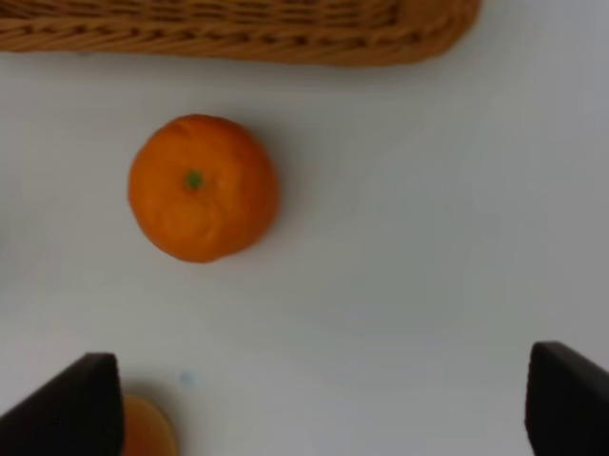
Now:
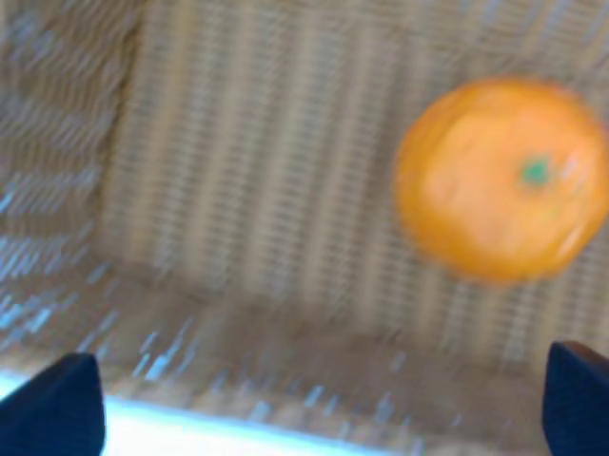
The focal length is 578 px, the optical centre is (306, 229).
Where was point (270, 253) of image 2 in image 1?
out of view
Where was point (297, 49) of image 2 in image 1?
out of view
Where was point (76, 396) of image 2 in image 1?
on the gripper
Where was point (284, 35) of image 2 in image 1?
out of view
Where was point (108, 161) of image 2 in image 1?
out of view
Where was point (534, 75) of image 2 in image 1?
out of view
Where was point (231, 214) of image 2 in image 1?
out of view
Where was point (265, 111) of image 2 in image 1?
out of view
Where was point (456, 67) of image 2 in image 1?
out of view
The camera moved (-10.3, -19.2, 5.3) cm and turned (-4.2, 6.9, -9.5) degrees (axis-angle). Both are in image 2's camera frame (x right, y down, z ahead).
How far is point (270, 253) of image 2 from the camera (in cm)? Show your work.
In image 1: out of view, so can't triangulate
Estimated depth ~ 26.3 cm
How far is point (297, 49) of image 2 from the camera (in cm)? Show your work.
In image 1: out of view, so can't triangulate
Estimated depth ~ 26.3 cm
